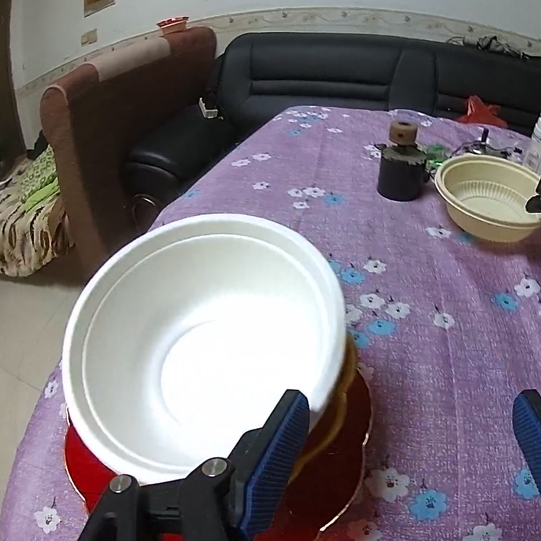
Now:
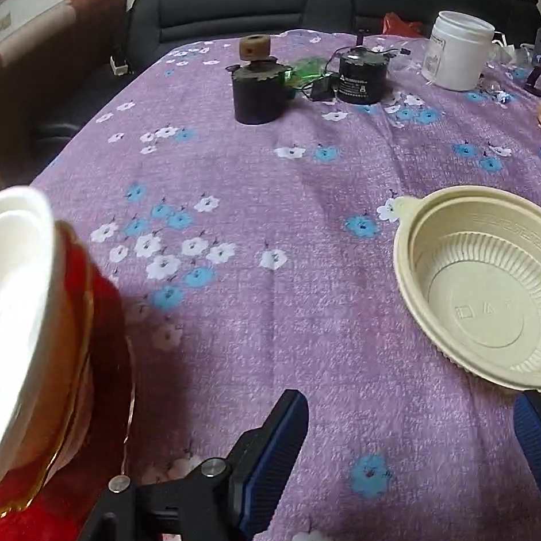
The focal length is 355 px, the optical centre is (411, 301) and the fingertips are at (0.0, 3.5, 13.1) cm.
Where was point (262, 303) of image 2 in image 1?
[441, 354]
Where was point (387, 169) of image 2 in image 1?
[518, 256]
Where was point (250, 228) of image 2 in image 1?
[419, 293]
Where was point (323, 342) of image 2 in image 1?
[490, 387]
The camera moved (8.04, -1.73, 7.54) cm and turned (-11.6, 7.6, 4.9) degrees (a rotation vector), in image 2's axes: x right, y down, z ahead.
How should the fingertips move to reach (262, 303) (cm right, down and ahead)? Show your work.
Match in image 1: (441, 354)
Lens distortion: too large to triangulate
Estimated depth ≈ 20.9 cm
Right of the camera ≈ -9.4 cm
Down from the camera ≈ 0.2 cm
From the fingertips = (right, down, depth) − fingertips = (-9.4, 0.2, 20.9) − (0.0, 3.5, 13.1) = (-9.4, -3.3, 7.8) cm
Between the fingers? no
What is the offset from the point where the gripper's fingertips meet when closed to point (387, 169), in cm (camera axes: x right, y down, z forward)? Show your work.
Match in image 1: (518, 256)
Lens distortion: too large to triangulate
Estimated depth ≈ 29.4 cm
Right of the camera ≈ -2.2 cm
Down from the camera ≈ -11.5 cm
From the fingertips = (right, down, depth) − fingertips = (-2.2, -11.5, 29.4) − (0.0, 3.5, 13.1) = (-2.2, -15.0, 16.3) cm
Between the fingers? no
